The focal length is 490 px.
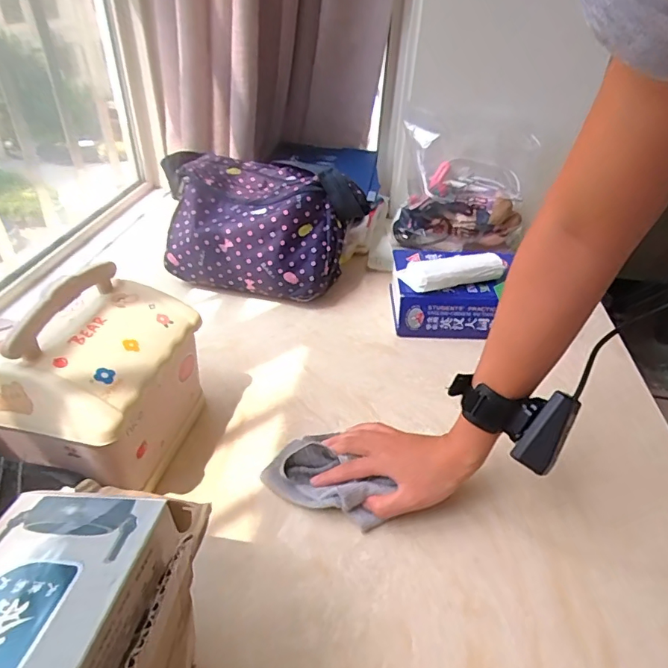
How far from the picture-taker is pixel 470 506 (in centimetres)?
47.8

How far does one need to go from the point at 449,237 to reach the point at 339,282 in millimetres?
221

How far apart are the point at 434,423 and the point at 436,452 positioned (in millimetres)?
126

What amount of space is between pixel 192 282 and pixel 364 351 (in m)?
0.32

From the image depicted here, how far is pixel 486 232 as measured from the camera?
863mm

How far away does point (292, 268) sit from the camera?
0.73 meters

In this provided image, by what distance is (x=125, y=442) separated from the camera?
1.418ft

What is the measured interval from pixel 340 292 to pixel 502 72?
53.3cm

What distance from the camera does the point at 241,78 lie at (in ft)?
2.77

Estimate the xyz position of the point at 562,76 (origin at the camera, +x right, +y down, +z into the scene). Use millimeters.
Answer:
(443, -499, 941)

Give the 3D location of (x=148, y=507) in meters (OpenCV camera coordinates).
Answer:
(-0.097, 0.091, 0.258)

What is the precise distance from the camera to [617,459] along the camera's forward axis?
1.742ft

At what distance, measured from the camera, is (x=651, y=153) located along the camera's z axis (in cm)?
28.5

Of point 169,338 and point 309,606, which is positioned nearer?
point 309,606

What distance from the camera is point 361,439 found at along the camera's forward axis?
1.624 ft

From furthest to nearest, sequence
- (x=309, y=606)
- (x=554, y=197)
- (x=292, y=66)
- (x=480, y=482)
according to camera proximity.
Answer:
(x=292, y=66) > (x=480, y=482) > (x=309, y=606) > (x=554, y=197)

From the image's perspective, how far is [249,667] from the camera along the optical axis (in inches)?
14.50

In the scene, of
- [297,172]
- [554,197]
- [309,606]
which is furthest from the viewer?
[297,172]

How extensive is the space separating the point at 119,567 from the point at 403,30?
934mm

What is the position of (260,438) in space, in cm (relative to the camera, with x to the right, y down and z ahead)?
(-8.2, 11.6, 54.7)

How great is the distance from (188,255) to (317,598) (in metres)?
0.52

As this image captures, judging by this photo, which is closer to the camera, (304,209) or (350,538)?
(350,538)

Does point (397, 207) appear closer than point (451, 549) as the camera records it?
No
